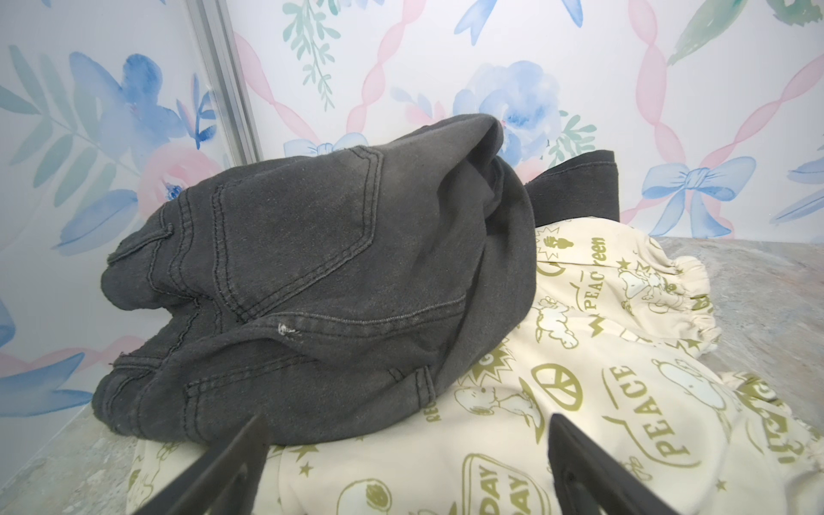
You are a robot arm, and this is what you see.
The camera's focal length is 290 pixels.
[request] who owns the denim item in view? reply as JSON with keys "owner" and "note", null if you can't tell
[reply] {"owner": null, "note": "can't tell who owns it from a photo"}
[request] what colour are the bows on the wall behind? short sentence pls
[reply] The bows on the wall are light blue.
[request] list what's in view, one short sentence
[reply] There's a dark grey denim garment on top of a cream printed cloth, a floral patterned wall behind, a stone-look surface underneath and two dark gripper fingers at the bottom edge.
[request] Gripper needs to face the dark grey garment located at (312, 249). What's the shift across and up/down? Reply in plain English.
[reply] Roughly 62 millimetres to the left and 7 millimetres up.
